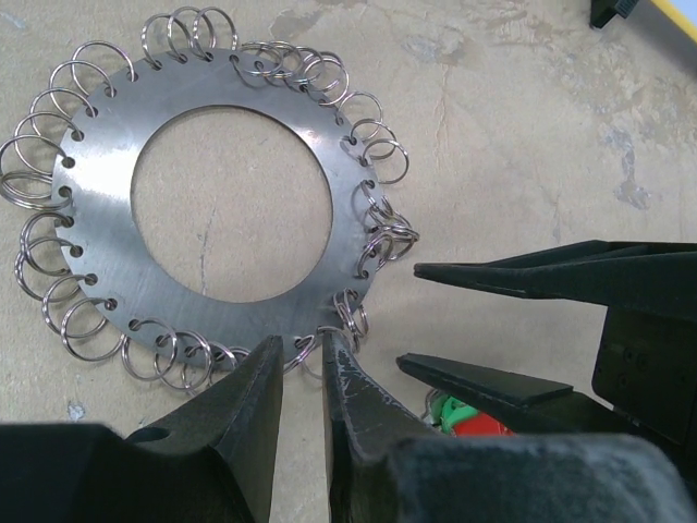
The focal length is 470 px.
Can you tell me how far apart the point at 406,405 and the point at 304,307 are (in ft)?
0.218

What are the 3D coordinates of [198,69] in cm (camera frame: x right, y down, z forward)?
(-6.6, -8.4, 20.1)

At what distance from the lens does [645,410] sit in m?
0.159

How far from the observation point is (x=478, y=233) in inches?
10.00

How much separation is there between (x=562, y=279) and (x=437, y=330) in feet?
0.306

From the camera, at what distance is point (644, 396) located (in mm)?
160

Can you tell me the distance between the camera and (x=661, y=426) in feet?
0.495

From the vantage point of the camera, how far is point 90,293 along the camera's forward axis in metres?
0.167

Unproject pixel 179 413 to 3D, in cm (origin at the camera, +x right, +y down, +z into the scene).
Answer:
(-3.1, 2.7, 8.2)

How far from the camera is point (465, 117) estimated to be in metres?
0.266

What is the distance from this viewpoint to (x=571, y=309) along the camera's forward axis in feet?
0.895

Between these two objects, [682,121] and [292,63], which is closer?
[292,63]

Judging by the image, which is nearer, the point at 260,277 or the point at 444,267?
the point at 444,267

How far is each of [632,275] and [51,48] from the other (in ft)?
0.717

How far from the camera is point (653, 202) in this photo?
12.87 inches

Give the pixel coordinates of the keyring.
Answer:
(219,120)

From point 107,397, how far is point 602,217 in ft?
0.960

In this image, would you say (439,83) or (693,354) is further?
(439,83)
